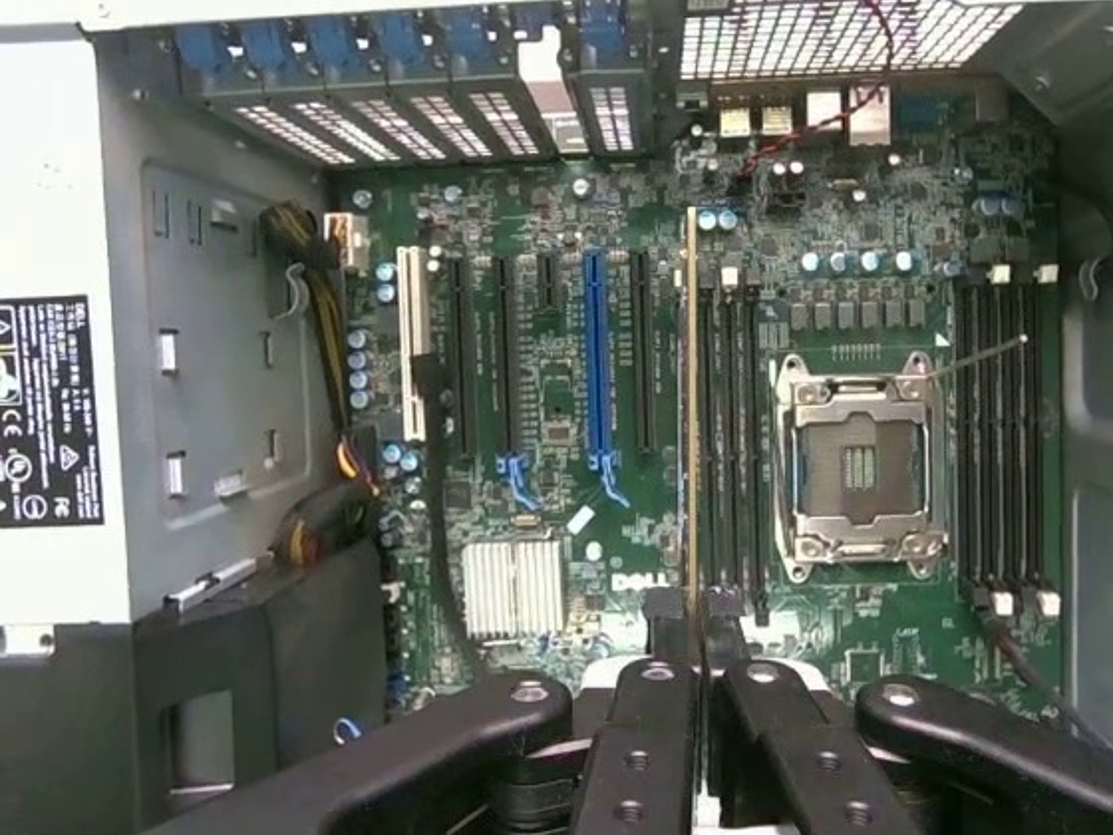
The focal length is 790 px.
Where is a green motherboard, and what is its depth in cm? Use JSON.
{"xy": [541, 275], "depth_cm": 34.6}
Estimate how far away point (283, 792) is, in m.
0.078
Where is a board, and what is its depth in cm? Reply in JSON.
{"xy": [863, 623], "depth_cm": 35.6}
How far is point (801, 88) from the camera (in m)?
0.321
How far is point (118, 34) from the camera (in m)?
0.222
